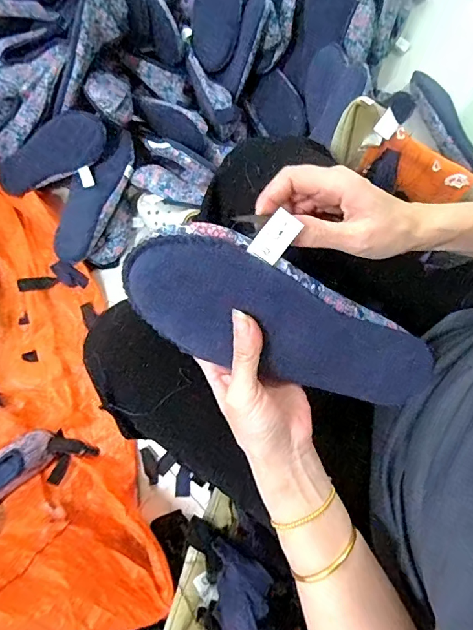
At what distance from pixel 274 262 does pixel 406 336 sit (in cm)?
14.1

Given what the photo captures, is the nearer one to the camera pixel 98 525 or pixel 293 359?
pixel 293 359

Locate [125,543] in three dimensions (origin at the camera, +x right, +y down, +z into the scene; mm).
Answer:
(-175, 373, 758)

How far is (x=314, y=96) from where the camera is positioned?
0.778m

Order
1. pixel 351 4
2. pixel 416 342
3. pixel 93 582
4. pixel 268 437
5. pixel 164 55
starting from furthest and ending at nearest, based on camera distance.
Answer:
1. pixel 164 55
2. pixel 351 4
3. pixel 93 582
4. pixel 416 342
5. pixel 268 437

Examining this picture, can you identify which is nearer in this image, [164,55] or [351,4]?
[351,4]

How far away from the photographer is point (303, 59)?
784 millimetres

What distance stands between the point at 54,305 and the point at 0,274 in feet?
0.415

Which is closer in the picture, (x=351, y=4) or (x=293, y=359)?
(x=293, y=359)

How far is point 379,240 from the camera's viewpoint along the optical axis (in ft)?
0.961

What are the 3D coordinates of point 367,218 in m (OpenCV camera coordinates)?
(0.094, -0.069, 0.291)

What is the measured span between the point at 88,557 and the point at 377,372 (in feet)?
1.936

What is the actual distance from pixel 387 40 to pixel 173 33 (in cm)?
42.1

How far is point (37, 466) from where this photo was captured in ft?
2.575

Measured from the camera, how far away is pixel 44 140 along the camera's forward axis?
821 mm

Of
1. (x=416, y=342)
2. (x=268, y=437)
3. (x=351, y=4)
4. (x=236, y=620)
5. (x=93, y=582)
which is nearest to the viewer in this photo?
(x=268, y=437)

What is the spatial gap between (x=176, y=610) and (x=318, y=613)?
156mm

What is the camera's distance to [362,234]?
289 millimetres

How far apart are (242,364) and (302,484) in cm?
10.6

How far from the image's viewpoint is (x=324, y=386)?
1.131ft

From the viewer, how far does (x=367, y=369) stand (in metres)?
0.343

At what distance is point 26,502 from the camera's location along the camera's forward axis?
31.34 inches

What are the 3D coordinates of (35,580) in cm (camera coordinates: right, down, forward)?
(-26.9, 36.3, 65.3)
